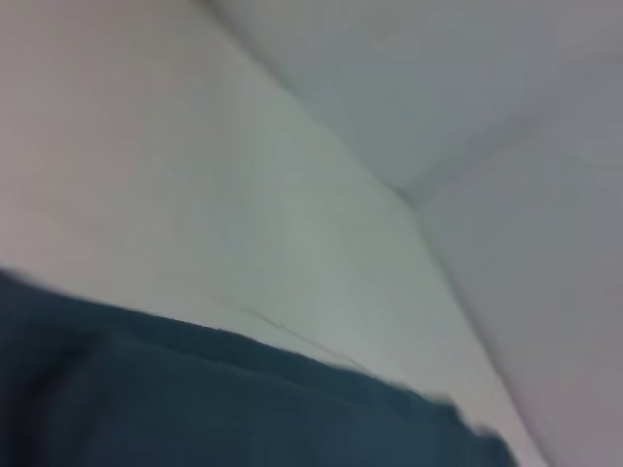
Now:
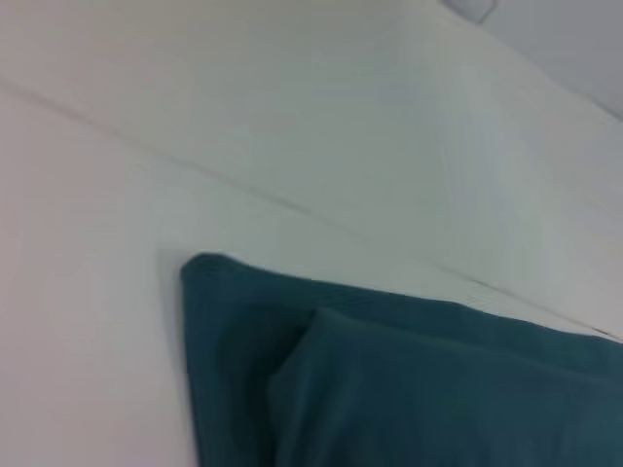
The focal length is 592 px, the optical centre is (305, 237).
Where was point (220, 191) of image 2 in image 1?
[36, 204]
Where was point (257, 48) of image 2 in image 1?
[89, 71]
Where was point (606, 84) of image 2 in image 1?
[394, 165]
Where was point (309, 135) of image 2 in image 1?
[133, 164]
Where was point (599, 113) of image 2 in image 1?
[386, 189]
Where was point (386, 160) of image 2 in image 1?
[205, 199]
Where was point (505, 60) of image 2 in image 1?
[316, 130]
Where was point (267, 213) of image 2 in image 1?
[83, 233]
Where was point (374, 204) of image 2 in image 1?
[189, 239]
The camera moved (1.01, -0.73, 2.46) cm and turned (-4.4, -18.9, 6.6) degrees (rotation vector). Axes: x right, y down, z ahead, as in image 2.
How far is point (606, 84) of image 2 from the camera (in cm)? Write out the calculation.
Same point in image 1: (394, 165)
Lens distortion: small
Without the rotation = (394, 165) rotated by (4.4, 18.9, -6.6) degrees = (602, 84)
Disparity in x = 602 − 606 = -4 px, too small to triangulate
Depth ≈ 96.4 cm
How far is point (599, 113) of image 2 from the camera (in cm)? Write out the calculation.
Same point in image 1: (386, 189)
Lens distortion: small
Without the rotation = (386, 189) rotated by (4.4, 18.9, -6.6) degrees = (594, 113)
Disparity in x = 594 − 599 = -5 px, too small to triangulate
Depth ≈ 94.2 cm
